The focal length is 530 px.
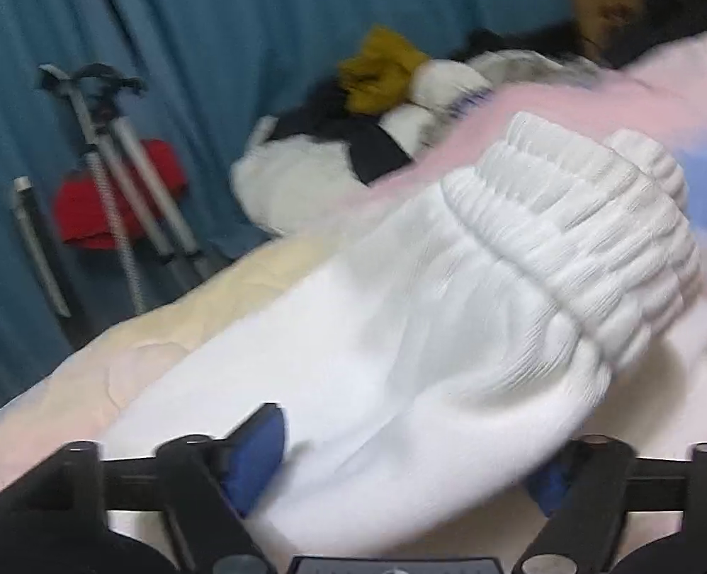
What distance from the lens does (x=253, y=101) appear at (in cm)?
146.5

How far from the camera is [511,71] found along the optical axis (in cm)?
105.2

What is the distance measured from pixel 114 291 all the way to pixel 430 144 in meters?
1.042

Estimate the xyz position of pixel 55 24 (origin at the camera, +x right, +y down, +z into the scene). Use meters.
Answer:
(-0.924, -0.789, 1.285)

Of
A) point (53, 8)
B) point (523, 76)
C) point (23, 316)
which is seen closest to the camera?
point (523, 76)

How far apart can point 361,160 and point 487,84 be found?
31.2cm

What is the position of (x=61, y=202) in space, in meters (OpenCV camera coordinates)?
(-0.829, -0.235, 1.329)

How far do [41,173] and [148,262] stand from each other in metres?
0.467

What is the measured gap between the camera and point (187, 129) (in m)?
1.456

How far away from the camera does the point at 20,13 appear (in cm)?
123.9

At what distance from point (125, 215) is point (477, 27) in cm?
121.3

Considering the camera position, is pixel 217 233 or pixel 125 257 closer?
pixel 125 257

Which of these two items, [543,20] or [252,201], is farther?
[543,20]

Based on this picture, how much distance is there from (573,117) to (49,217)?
151.0 centimetres

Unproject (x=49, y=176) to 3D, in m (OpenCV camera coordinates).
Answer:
(-0.947, -0.337, 1.426)

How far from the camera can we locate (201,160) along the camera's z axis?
1494 millimetres

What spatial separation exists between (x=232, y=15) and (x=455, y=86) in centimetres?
76.1

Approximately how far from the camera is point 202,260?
1.364 m

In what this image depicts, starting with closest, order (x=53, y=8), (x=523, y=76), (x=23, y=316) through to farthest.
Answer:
1. (x=523, y=76)
2. (x=53, y=8)
3. (x=23, y=316)

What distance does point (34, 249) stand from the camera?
3.524ft

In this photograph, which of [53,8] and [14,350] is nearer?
[53,8]

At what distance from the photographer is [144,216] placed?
1417 mm

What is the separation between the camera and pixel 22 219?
105.0 centimetres
